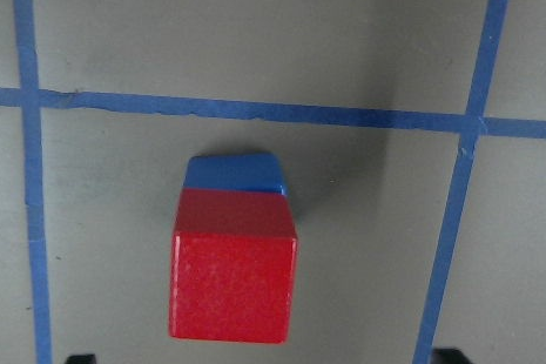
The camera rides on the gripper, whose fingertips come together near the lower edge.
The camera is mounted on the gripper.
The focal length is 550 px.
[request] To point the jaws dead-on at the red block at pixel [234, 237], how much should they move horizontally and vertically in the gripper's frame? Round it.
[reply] left 1 cm, up 2 cm
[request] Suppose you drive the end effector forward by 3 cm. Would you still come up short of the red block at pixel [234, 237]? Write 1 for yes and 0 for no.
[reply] 1
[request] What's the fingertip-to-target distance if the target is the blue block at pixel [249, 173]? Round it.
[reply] ~15 cm
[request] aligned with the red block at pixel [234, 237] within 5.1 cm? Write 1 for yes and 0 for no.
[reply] 1
